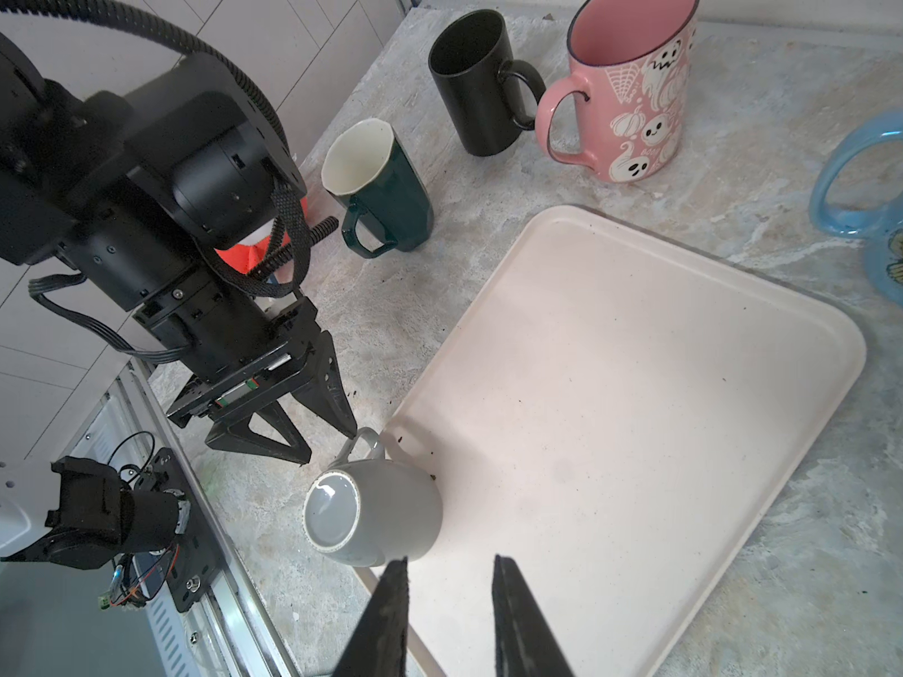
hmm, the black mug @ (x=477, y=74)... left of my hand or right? right
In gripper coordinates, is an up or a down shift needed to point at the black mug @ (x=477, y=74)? up
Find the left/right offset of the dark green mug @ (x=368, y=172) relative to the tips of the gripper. left: 88 mm
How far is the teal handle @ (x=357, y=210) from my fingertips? 347 mm
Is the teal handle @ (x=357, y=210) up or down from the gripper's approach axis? up
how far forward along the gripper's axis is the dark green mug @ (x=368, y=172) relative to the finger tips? 361 mm
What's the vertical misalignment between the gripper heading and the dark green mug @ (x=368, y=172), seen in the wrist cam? up: 73 mm
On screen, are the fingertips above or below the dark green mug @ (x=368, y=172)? below
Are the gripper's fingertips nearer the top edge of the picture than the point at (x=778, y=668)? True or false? true
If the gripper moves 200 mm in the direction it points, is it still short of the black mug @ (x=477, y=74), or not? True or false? true
